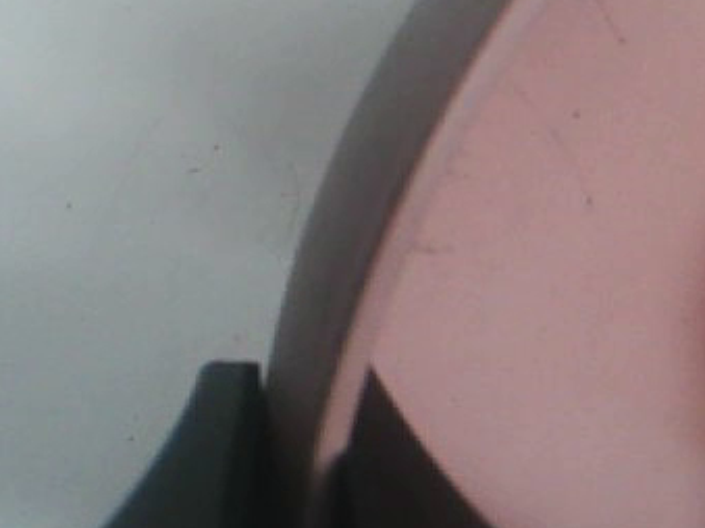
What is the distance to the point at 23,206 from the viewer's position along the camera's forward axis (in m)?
0.226

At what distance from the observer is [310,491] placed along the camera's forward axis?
0.310ft

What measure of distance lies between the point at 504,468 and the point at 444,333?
0.022m

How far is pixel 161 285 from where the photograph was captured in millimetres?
256

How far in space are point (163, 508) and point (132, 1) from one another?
159 mm

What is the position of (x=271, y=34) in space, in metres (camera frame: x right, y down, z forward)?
(-0.019, -0.055, 0.244)

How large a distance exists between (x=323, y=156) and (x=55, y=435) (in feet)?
0.317

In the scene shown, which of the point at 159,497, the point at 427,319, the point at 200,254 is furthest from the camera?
the point at 200,254

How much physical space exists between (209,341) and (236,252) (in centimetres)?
2.6

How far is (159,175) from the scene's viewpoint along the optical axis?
243mm

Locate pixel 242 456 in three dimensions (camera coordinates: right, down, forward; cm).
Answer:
(-1.0, 1.7, 9.4)

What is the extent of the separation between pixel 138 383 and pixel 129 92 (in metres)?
0.078

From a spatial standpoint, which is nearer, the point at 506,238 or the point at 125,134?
the point at 506,238

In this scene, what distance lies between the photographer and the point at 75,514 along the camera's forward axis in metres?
0.271

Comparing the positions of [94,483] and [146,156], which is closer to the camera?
[146,156]

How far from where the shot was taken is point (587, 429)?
0.448 ft

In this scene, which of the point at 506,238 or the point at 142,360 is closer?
the point at 506,238

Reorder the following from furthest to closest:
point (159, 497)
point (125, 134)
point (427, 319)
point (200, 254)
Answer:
point (200, 254)
point (125, 134)
point (427, 319)
point (159, 497)

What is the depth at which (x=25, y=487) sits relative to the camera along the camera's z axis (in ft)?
0.847

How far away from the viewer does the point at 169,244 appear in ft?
0.828

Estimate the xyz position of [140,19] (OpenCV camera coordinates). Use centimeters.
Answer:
(-4.7, -5.4, 22.3)

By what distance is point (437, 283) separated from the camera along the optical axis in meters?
0.117

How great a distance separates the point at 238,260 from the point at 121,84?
0.060 metres
